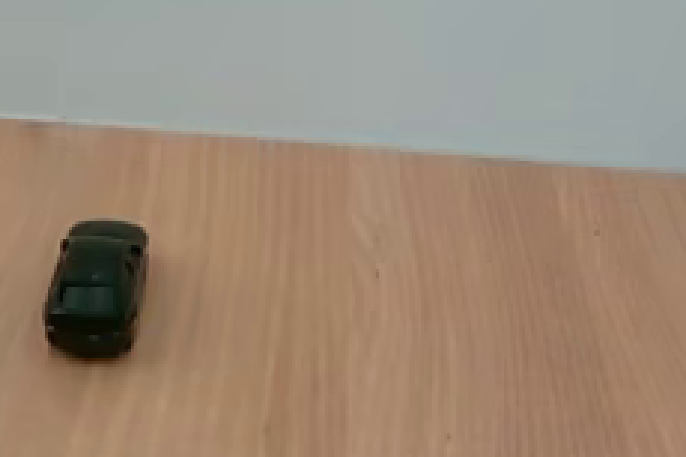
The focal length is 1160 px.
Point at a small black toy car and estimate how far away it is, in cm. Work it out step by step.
Location: (93, 297)
Edge pixels: (53, 279), (141, 297)
Apparent size = sqrt((141 - 53)**2 + (297 - 279)**2) = 90 px
Actual size ~ 2.8 cm
Depth = focal length * actual size / apparent size = 1160 * 2.8 / 90 = 36.1 cm
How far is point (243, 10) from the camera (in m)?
0.460
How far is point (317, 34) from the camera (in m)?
0.463
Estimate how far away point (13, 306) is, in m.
0.379
